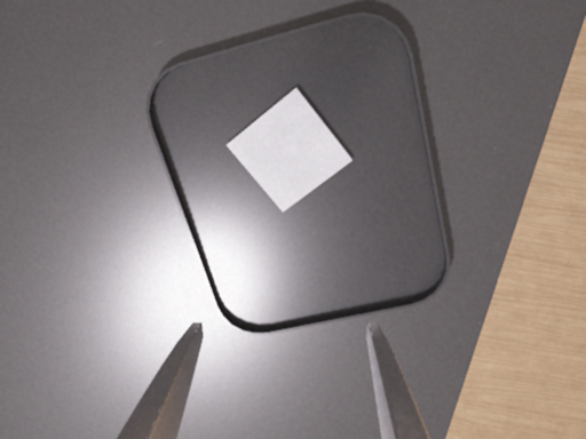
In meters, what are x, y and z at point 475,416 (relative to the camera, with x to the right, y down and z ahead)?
(0.545, 0.589, 1.514)

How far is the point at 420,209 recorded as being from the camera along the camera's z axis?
0.429m

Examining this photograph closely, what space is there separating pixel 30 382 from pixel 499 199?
19.33 inches

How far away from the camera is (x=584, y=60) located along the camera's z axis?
1153 mm

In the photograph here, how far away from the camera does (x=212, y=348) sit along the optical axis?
494 millimetres

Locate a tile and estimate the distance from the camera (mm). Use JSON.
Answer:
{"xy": [290, 150], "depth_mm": 413}

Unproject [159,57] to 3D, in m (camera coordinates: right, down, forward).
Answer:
(-0.106, -0.128, 0.402)

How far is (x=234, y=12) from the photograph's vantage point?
387 mm

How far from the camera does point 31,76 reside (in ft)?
1.357

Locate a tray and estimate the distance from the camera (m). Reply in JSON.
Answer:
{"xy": [338, 225], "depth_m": 0.439}

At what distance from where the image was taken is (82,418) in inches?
21.10

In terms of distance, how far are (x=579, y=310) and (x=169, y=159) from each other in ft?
4.340

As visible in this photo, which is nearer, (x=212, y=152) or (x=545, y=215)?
(x=212, y=152)

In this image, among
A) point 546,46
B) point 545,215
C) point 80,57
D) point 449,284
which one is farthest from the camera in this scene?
point 545,215

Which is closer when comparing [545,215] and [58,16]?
[58,16]

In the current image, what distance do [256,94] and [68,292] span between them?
0.263 m

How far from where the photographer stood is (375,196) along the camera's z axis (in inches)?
16.82

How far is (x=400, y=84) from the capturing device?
395 mm

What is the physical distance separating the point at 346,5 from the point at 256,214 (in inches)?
7.16
